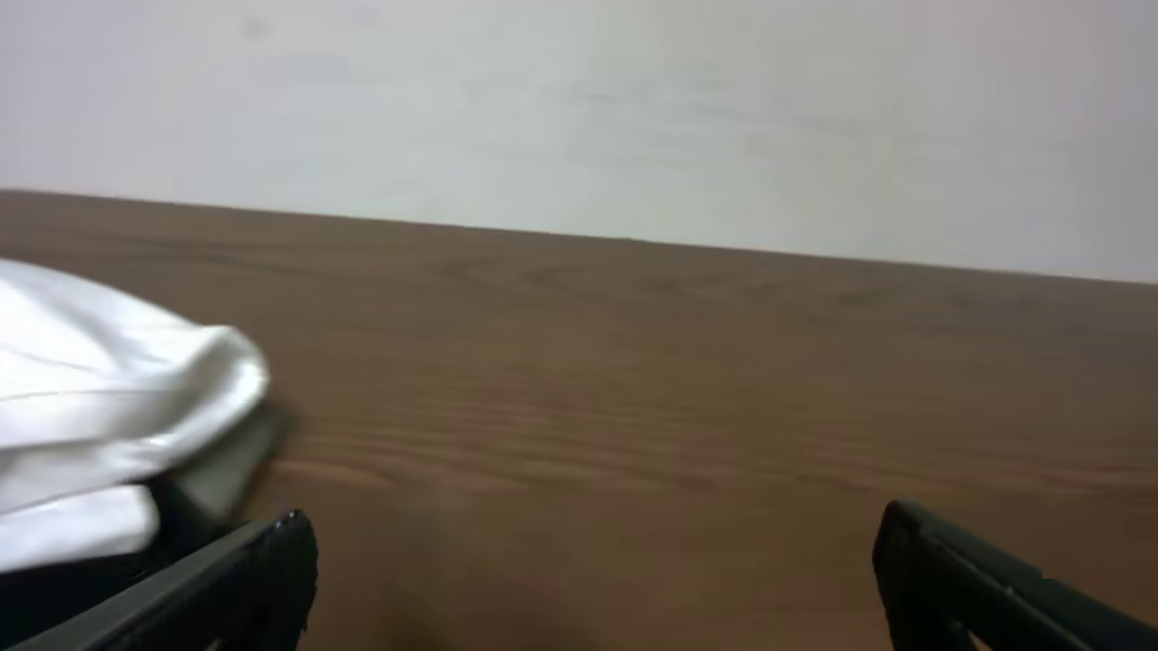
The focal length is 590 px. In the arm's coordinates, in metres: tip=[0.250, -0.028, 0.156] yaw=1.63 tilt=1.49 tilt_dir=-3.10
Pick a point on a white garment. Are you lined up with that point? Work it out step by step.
White garment: at (91, 425)
Where the gripper would land if lowered straight down: below the picture
Gap right in the picture ~ -0.155 m
Gap up in the picture ~ 0.086 m
Picture right, in the arm's axes = (cos(yaw), sin(yaw)) = (cos(1.63), sin(1.63)) = (-0.059, 0.998)
Picture up, in the arm's axes = (-sin(yaw), cos(yaw)) = (-0.998, -0.059)
Move = gap right * picture right + gap up * picture up = -0.155 * (-0.059, 0.998) + 0.086 * (-0.998, -0.059) = (-0.077, -0.160) m
Target = tip + move = (0.250, -0.028) + (-0.077, -0.160) = (0.173, -0.188) m
Distance to move = sqrt((-0.077)**2 + (-0.160)**2) = 0.178 m
Lined up (within 0.02 m)? 0.178 >= 0.02, so no
